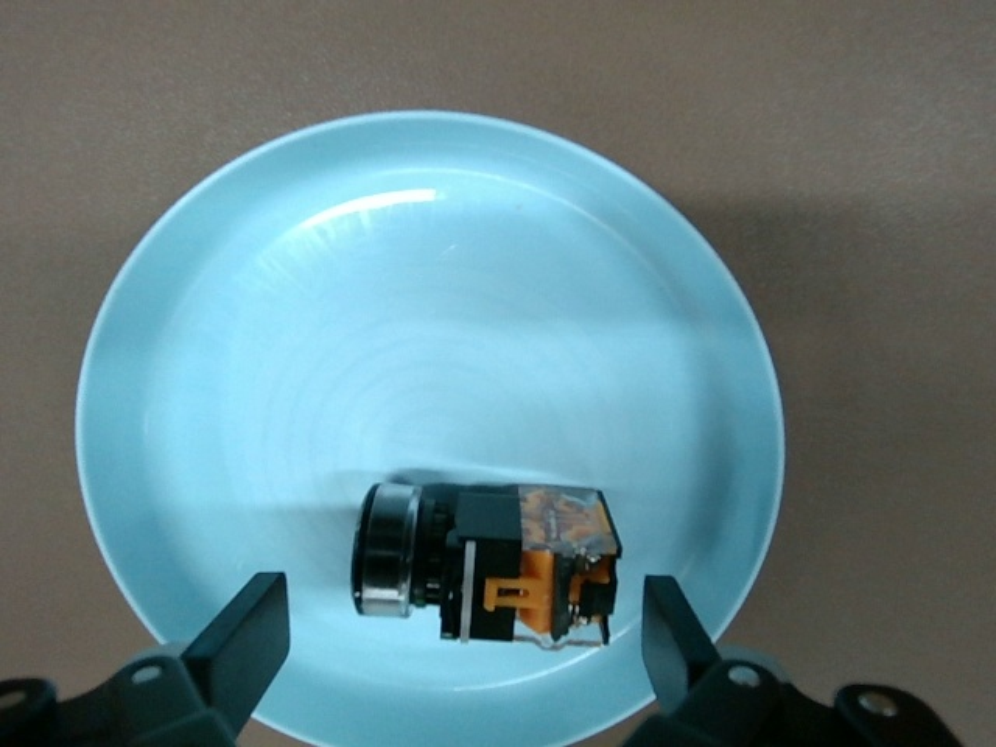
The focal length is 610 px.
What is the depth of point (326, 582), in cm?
18.3
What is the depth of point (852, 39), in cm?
14.8
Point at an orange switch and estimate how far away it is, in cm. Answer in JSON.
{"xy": [500, 562], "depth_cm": 14.6}
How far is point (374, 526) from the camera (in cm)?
15.0
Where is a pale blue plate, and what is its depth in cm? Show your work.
Position in the image: (436, 310)
Endpoints: (77, 429), (783, 429)
Span in pixels = 783 − 77 = 706 px
Actual span ≈ 18.1 cm
Depth = focal length × actual span ÷ span in pixels = 610 × 18.1 ÷ 706 = 15.6 cm
